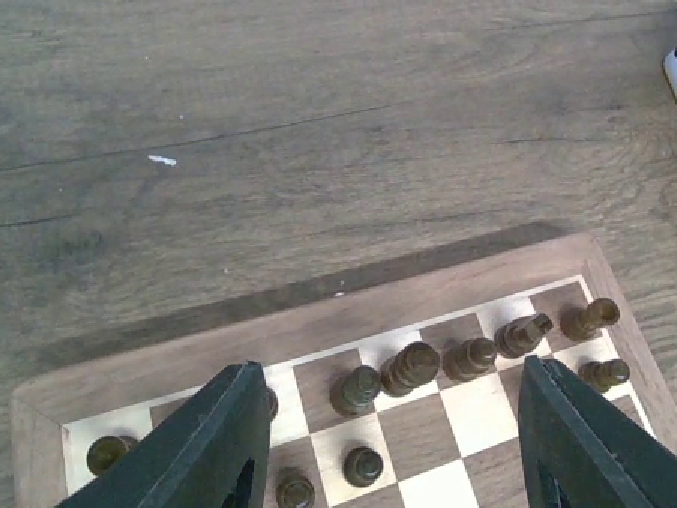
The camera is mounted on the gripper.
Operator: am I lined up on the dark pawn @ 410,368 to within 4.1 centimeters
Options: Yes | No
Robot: No
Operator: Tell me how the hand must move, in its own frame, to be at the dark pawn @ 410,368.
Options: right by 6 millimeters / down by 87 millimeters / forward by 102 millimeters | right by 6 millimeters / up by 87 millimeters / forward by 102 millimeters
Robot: right by 6 millimeters / down by 87 millimeters / forward by 102 millimeters
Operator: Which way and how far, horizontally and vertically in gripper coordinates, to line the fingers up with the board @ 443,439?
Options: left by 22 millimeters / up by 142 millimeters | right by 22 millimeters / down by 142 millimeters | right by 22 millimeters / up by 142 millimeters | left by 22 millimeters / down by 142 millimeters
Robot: right by 22 millimeters / down by 142 millimeters
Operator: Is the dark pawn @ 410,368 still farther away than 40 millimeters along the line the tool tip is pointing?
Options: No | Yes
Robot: Yes
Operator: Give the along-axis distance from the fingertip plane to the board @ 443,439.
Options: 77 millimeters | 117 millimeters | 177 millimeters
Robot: 117 millimeters
